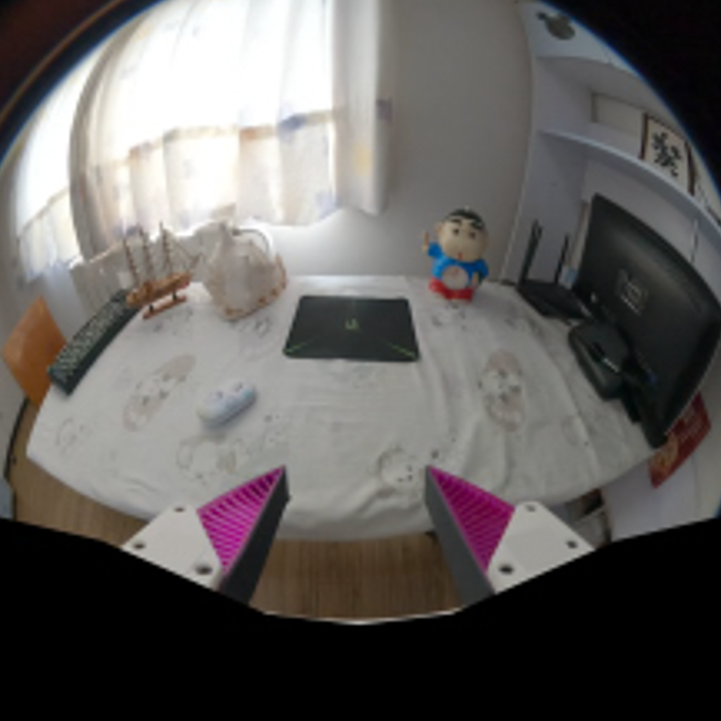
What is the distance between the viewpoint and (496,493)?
35.1 cm

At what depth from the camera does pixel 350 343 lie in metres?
0.549

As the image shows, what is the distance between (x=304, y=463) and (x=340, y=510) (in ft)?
0.271

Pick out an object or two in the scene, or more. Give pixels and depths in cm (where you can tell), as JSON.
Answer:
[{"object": "dark rack", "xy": [98, 340]}, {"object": "dark monitor", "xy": [652, 307]}, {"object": "small pale mouse", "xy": [227, 403], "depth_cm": 40.8}, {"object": "white patterned tablecloth", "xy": [387, 416], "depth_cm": 44.0}, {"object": "white bag", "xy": [214, 264], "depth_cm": 56.4}]

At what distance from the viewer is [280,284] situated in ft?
2.216

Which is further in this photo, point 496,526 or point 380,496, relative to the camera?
point 380,496

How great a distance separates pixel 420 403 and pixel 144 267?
66.6 centimetres

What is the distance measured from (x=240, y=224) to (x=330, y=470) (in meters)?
0.778

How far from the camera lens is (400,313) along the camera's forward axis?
0.628 meters

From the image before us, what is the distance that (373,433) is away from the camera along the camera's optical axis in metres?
0.418

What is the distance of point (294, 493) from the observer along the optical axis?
0.343m

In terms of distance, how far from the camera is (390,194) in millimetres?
770

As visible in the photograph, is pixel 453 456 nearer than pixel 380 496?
No

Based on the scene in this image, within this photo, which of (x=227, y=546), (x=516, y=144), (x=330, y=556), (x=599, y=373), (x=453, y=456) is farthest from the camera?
(x=330, y=556)

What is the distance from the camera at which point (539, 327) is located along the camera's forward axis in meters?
0.640

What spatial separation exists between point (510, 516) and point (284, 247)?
3.145 feet

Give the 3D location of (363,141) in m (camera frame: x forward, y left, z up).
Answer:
(0.624, -0.010, 0.598)

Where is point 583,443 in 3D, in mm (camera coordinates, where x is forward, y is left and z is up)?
(401, -413, -154)
